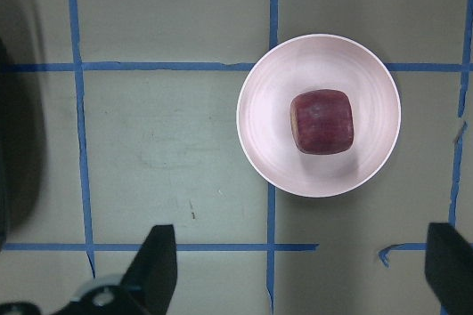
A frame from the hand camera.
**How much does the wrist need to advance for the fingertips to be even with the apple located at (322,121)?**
around 28.5 centimeters

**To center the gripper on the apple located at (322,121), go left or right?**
right

